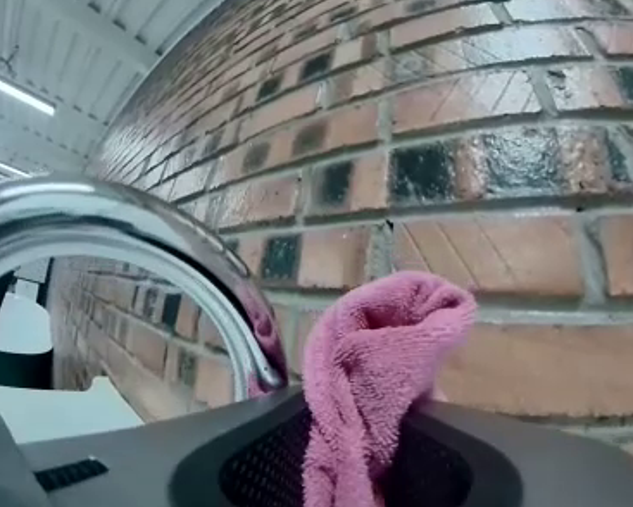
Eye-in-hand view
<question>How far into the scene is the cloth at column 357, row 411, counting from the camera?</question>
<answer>About 8.0 centimeters.</answer>
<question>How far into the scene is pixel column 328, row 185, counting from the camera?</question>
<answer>About 21.2 centimeters.</answer>
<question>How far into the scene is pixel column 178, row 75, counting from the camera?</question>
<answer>About 75.0 centimeters.</answer>
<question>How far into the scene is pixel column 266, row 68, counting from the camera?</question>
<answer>About 35.6 centimeters.</answer>
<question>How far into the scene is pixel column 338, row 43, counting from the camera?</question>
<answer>About 27.2 centimeters.</answer>
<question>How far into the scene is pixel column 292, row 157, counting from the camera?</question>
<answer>About 25.0 centimeters.</answer>
